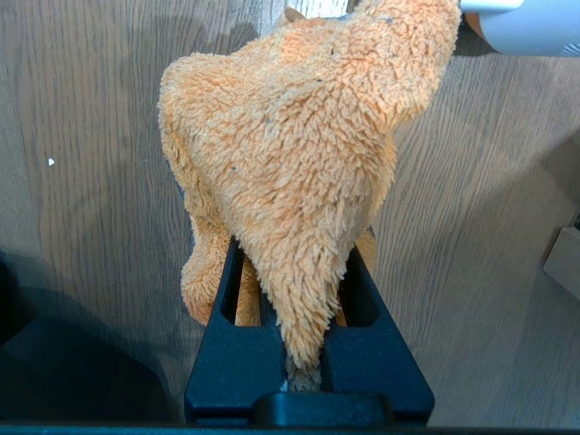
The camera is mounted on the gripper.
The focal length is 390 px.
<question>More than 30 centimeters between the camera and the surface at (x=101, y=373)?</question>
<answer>yes</answer>
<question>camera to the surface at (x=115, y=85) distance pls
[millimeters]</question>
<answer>373 millimeters</answer>
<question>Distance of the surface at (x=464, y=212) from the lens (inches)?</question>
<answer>18.5 inches</answer>
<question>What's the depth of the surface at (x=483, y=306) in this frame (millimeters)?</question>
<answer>533 millimeters</answer>
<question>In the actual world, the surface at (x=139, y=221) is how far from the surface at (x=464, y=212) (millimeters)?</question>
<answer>379 millimeters</answer>
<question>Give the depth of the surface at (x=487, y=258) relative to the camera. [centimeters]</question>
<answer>50.1 centimeters</answer>
